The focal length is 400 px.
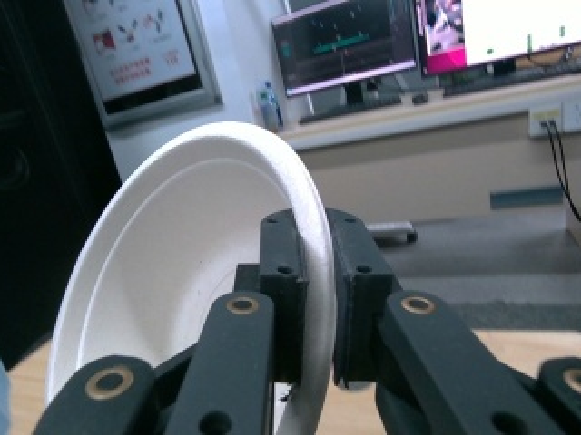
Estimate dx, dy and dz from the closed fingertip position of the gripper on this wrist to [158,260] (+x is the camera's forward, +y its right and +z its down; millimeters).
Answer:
(79, -69, 15)

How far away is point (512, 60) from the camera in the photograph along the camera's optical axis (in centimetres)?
152.2

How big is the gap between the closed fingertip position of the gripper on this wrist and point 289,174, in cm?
2.0

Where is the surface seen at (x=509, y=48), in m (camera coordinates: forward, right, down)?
(1.489, 0.811, -0.632)

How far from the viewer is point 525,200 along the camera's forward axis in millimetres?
1369

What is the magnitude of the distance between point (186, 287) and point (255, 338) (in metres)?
0.141

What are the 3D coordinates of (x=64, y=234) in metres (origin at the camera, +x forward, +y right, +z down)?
(1.644, -0.968, 0.074)

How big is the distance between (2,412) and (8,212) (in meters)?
1.543

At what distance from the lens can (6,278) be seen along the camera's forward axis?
143.1 centimetres

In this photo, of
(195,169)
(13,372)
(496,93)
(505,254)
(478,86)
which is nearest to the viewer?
(195,169)

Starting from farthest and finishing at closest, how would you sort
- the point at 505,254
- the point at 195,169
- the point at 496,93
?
1. the point at 505,254
2. the point at 496,93
3. the point at 195,169

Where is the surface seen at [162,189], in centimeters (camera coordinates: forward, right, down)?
(18.4, -6.1, -1.3)

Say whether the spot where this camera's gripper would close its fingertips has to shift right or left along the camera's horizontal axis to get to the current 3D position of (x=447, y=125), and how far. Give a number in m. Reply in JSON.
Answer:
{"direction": "right", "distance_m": 0.524}

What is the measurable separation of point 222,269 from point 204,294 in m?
0.016

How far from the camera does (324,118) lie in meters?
1.705

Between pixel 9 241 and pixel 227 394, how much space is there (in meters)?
1.751

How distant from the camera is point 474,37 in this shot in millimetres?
1508

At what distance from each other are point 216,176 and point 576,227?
1994mm

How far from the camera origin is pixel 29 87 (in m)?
1.406

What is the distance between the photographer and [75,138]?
151.5cm

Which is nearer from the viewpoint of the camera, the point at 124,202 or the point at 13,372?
the point at 124,202

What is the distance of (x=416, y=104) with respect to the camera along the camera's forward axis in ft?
4.809

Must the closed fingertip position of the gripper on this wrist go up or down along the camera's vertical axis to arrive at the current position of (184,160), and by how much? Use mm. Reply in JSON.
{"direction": "up", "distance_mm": 32}

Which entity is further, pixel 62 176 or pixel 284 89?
pixel 284 89

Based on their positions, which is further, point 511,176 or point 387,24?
point 387,24

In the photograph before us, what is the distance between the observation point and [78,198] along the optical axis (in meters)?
1.547

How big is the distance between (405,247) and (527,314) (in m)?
0.729
